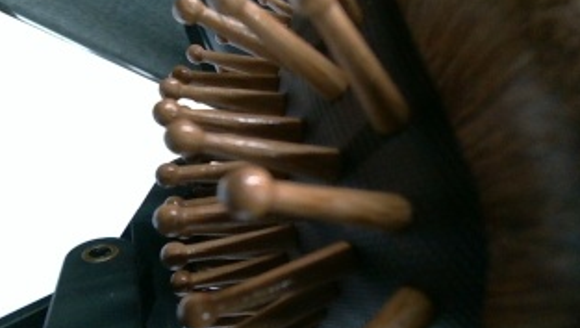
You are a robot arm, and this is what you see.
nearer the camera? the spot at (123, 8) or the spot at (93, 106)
the spot at (93, 106)
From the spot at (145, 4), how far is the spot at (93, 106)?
roughly 1.243 m
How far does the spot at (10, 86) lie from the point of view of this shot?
roughly 0.288 m
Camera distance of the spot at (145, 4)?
roughly 1.413 m
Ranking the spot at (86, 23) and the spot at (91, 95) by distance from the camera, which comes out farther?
the spot at (86, 23)
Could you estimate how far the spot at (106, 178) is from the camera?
roughly 0.307 m
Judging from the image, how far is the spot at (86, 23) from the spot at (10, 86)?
roughly 1.039 m
